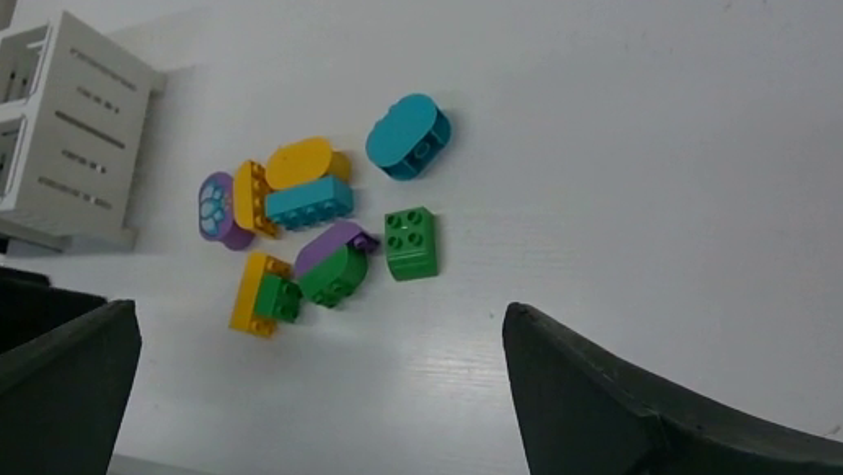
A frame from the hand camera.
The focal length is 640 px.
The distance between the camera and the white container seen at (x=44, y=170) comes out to 0.54 m.
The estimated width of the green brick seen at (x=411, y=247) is 0.04 m.
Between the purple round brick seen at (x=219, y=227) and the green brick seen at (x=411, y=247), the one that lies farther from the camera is the purple round brick.
